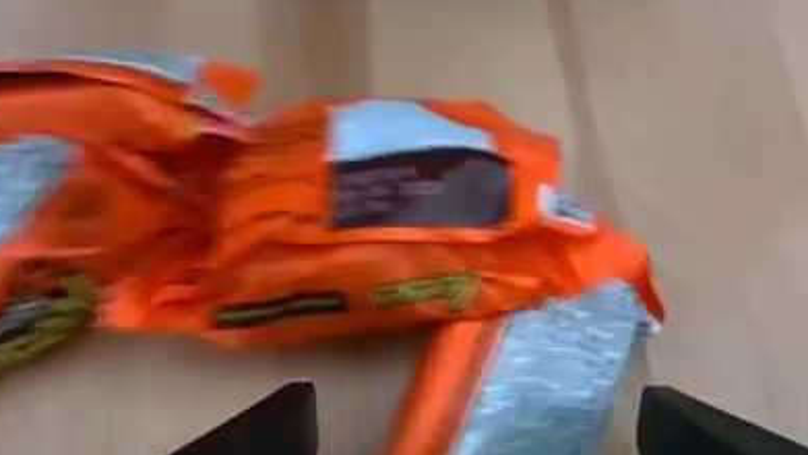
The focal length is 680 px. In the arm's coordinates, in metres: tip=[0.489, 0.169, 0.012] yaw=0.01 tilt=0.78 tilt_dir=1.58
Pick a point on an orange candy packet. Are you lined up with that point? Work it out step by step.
Orange candy packet: at (399, 224)
Going straight down, the gripper lands at: (482, 404)
Gap right in the image: about -0.014 m
Gap up in the image: about 0.024 m
Image right, in the arm's axes = (cos(yaw), sin(yaw)) = (cos(0.01), sin(0.01)) = (1.000, 0.010)
Image up, in the arm's axes = (-sin(yaw), cos(yaw)) = (-0.010, 1.000)
Move = gap right * image right + gap up * image up = -0.014 * (1.000, 0.010) + 0.024 * (-0.010, 1.000) = (-0.014, 0.024) m
Target = tip + move = (0.489, 0.169) + (-0.014, 0.024) = (0.475, 0.193) m
Length of the move = sqrt((-0.014)^2 + 0.024^2) = 0.028 m
Lined up (within 0.02 m)? 0.028 >= 0.02, so no
